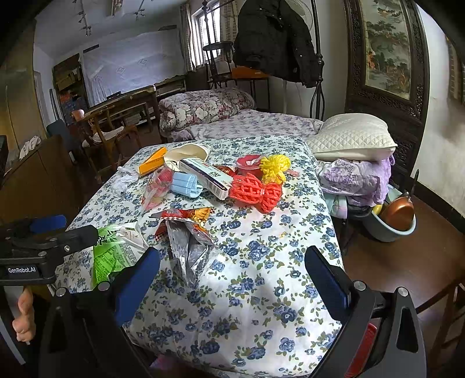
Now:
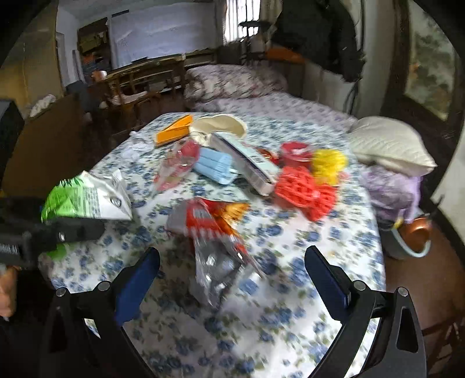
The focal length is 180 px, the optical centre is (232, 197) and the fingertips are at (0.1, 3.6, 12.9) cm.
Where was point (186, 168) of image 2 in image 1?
[164, 189]
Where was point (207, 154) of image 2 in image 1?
[178, 177]
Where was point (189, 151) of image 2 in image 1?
[165, 177]
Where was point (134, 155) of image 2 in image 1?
[123, 186]
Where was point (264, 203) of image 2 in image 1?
[226, 206]
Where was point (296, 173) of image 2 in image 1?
[243, 178]
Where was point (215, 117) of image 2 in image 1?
[182, 146]
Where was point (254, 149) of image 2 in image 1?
[214, 167]
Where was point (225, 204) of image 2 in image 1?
[193, 210]
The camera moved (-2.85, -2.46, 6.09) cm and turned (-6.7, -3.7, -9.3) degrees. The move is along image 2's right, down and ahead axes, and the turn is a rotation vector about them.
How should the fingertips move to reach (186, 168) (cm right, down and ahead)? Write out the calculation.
Match in image 1: (164, 189)
Lens distortion: small
Corrected for the turn = (164, 189) rotated by (6.7, 3.7, 9.3) degrees = (180, 158)
Disparity in y = 158 − 168 = -10 px
Pixels from centre = 158 − 197 = -39 px
Depth = (focal length × move down − pixels from centre × move ahead) / disparity = (180 × (-2.46) − (-39) × 6.09) / (-10) = (-442.8 − (-237.51)) / (-10) = -205.29 / (-10) = 20.5 cm
Right of the camera ≈ -5.5 cm
Down from the camera ≈ -3.5 cm
From the fingertips = (right, down, depth) − fingertips = (-5.5, -3.5, 20.5) − (0.1, 3.6, 12.9) = (-5.6, -7.1, 7.6) cm
Between the fingers? no
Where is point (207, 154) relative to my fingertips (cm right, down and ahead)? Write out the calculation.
Match in image 1: (178, 177)
Lens distortion: too large to triangulate
Depth ≈ 21.5 cm
Right of the camera ≈ -3.1 cm
Down from the camera ≈ -5.3 cm
From the fingertips = (right, down, depth) − fingertips = (-3.1, -5.3, 21.5) − (0.1, 3.6, 12.9) = (-3.2, -8.9, 8.6) cm
Between the fingers? no
